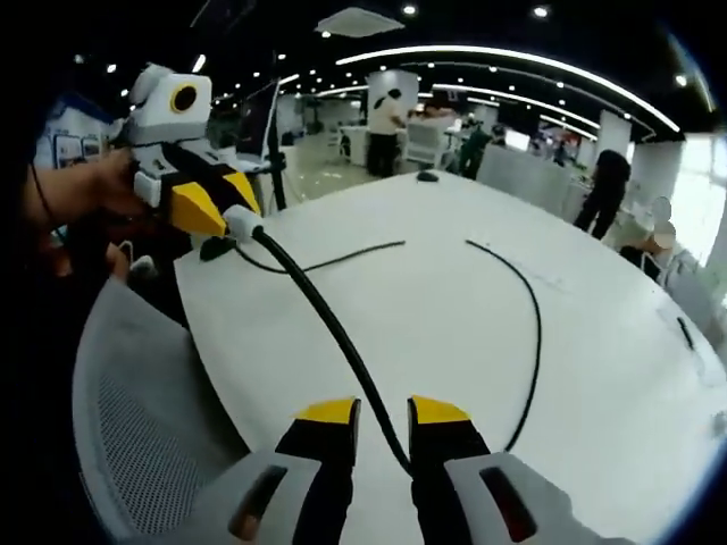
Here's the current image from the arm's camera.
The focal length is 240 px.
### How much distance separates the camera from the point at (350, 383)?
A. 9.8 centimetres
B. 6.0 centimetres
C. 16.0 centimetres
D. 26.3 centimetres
D.

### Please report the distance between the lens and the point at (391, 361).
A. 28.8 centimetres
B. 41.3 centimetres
A.

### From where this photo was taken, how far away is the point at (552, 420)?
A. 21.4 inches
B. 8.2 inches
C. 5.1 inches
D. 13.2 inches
B.

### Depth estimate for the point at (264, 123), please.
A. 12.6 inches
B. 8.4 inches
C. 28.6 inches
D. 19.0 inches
D.

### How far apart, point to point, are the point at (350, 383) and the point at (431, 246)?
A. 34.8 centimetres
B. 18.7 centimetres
A.

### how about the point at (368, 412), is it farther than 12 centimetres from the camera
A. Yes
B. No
A.

